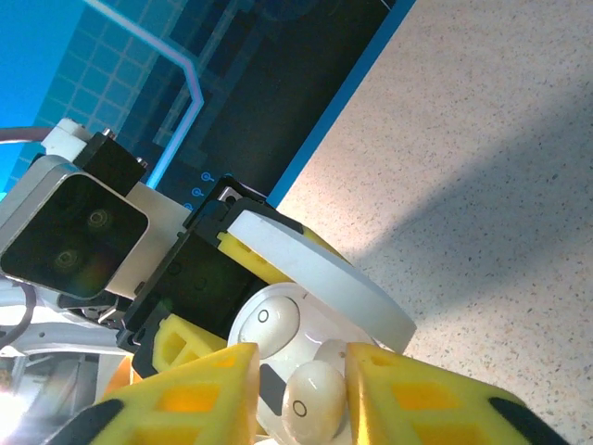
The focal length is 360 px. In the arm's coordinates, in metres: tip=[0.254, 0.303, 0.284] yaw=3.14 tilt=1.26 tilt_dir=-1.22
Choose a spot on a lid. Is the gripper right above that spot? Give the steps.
Lid: at (320, 273)
Spot straight below the gripper: (303, 361)
Error right in the image: about 0.014 m
Error up in the image: about 0.017 m
Image right, in the arm's axes = (cos(yaw), sin(yaw)) = (cos(3.14), sin(3.14)) = (-1.000, 0.002)
Image up, in the arm's axes = (-sin(yaw), cos(yaw)) = (-0.002, -1.000)
Move = error right * image right + error up * image up = 0.014 * (-1.000, 0.002) + 0.017 * (-0.002, -1.000) = (-0.014, -0.017) m
Goal = tip + move = (0.254, 0.303) + (-0.014, -0.017) = (0.240, 0.286) m
Distance to move = sqrt((-0.014)^2 + (-0.017)^2) = 0.022 m
Lined up (within 0.02 m)? 0.022 >= 0.02, so no
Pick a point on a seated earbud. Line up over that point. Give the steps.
Seated earbud: at (273, 319)
Spot straight below the gripper: (303, 361)
Error right in the image: about -0.016 m
Error up in the image: about 0.017 m
Image right, in the arm's axes = (cos(yaw), sin(yaw)) = (cos(3.14), sin(3.14)) = (-1.000, 0.002)
Image up, in the arm's axes = (-sin(yaw), cos(yaw)) = (-0.002, -1.000)
Move = error right * image right + error up * image up = -0.016 * (-1.000, 0.002) + 0.017 * (-0.002, -1.000) = (0.016, -0.017) m
Goal = tip + move = (0.254, 0.303) + (0.016, -0.017) = (0.270, 0.286) m
Distance to move = sqrt(0.016^2 + (-0.017)^2) = 0.023 m
Lined up before moving (within 0.02 m)? 0.023 >= 0.02, so no
